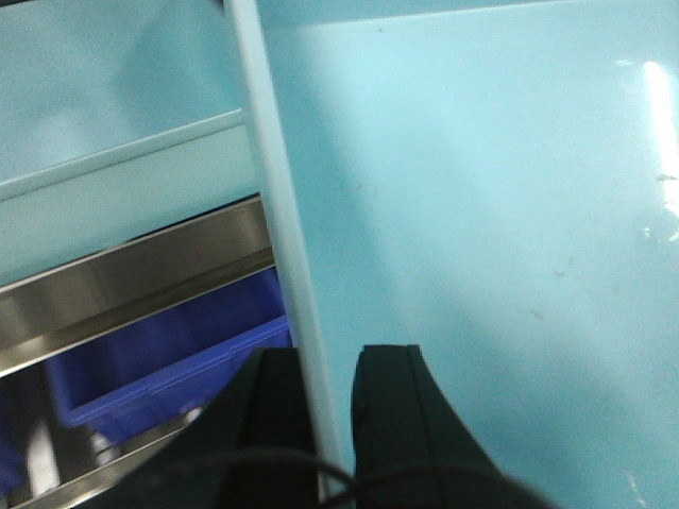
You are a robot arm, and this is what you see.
Can you tell how far pixel column 633, row 418 is from the camera?
around 19.9 cm
Give the depth of pixel column 316, row 354 relative to the camera.
around 9.5 cm
Distance, the pale blue bin seen at column 476, row 211 to pixel column 339, row 174?
around 5.5 cm
Does the camera see pixel column 541, row 327 from a shorter distance than pixel column 232, row 421? Return a boolean.
false
distance from camera to pixel column 141, row 289?
around 38.8 cm
